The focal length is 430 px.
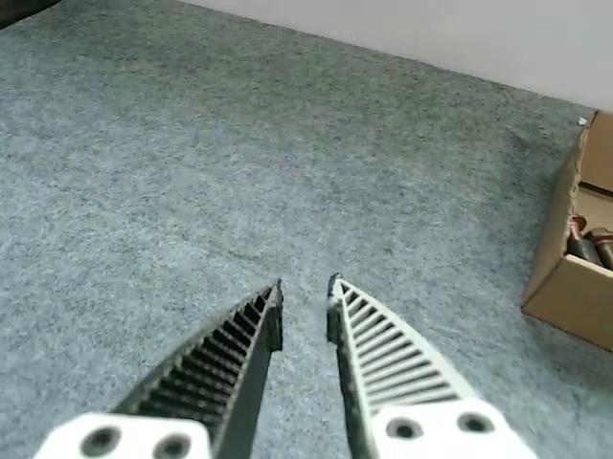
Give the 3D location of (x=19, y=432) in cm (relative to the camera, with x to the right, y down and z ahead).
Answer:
(-12.6, 9.0, 18.9)

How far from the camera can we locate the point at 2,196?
0.282 m

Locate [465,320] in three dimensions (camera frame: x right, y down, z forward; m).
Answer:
(0.088, 0.051, 0.241)

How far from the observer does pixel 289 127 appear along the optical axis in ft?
1.150

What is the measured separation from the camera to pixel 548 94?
41.1 centimetres

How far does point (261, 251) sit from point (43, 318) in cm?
12.0

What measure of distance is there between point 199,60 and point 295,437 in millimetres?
347

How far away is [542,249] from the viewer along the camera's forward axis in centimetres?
26.1

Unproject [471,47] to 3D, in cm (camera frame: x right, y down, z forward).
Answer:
(15.7, -17.3, 41.2)

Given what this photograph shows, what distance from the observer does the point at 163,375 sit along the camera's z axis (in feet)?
0.295

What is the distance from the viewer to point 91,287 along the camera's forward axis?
0.789 ft

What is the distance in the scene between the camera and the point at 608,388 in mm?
219

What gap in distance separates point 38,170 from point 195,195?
11.2 centimetres

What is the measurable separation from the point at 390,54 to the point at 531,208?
0.754 feet

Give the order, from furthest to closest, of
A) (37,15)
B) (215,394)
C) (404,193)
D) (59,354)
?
(37,15) → (404,193) → (59,354) → (215,394)

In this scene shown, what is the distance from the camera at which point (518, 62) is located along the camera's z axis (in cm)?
40.5

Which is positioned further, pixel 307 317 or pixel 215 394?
pixel 307 317

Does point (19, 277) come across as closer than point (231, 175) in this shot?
Yes

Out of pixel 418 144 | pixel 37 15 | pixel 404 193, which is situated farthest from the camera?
pixel 37 15

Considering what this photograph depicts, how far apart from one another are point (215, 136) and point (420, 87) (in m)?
0.199

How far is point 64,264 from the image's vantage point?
24.9 cm

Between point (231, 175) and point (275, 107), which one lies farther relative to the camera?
point (275, 107)

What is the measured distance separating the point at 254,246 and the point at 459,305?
0.125m
